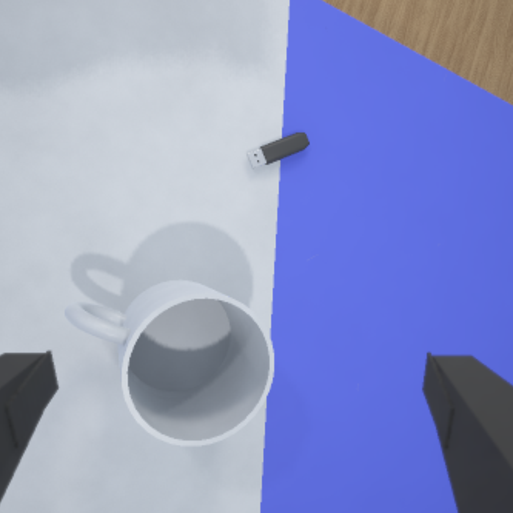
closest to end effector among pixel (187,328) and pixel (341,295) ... pixel (187,328)
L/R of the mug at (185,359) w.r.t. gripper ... left
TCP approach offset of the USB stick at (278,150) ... 30.8 centimeters
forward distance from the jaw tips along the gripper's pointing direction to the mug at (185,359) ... 22.8 centimeters
